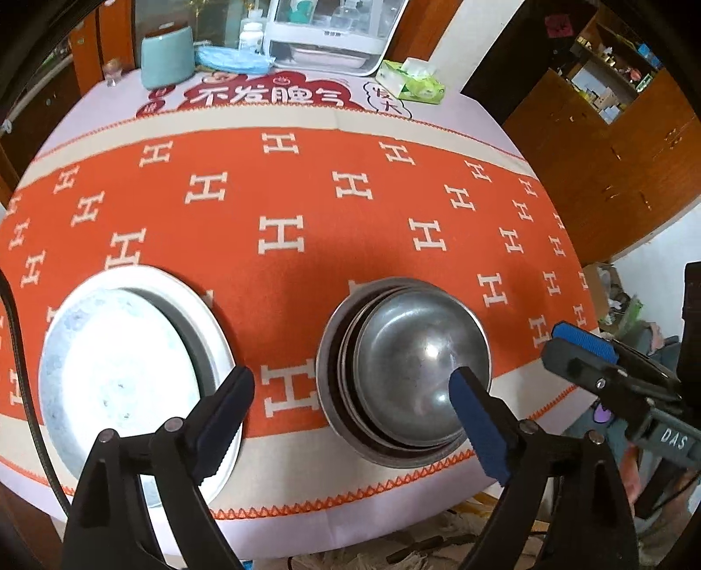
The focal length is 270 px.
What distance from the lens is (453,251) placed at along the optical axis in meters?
0.323

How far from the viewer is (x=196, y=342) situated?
189 millimetres

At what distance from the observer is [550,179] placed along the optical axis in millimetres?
1388

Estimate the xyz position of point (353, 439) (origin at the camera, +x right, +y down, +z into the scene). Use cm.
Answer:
(0.3, 9.7, 16.6)

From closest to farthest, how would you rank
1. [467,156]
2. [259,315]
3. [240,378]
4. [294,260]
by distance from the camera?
[240,378]
[259,315]
[294,260]
[467,156]

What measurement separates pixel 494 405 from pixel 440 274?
0.780 ft

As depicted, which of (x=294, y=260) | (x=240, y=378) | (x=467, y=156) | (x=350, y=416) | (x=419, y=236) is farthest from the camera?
(x=467, y=156)

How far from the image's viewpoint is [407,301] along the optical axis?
0.188 metres

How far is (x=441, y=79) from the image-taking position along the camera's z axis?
57.1 cm

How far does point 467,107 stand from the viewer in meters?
0.566

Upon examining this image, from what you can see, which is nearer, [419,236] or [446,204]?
[419,236]

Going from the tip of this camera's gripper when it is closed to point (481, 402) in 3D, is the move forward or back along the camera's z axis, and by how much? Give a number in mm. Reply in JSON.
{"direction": "back", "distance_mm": 47}

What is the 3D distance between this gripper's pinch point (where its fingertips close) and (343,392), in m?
0.047

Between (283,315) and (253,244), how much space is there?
0.256 feet

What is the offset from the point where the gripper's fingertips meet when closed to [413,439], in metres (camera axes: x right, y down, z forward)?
(0.043, 0.059, 0.026)

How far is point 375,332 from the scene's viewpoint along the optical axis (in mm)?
179

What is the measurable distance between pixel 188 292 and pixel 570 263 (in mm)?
652

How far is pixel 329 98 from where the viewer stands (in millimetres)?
389

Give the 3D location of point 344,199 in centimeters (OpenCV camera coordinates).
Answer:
(-0.5, -11.4, 30.2)

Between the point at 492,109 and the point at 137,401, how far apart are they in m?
2.756

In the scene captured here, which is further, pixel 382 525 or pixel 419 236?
pixel 419 236

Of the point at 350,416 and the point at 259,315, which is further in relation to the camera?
the point at 259,315

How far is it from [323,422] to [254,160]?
0.990 feet

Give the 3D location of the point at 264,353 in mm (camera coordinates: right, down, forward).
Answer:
(-72, 48, 220)

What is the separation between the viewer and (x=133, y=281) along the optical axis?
18.6 centimetres

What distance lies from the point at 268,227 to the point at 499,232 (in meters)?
0.340

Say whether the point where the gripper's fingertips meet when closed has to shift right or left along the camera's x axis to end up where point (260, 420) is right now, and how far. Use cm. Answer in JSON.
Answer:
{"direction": "left", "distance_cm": 7.3}
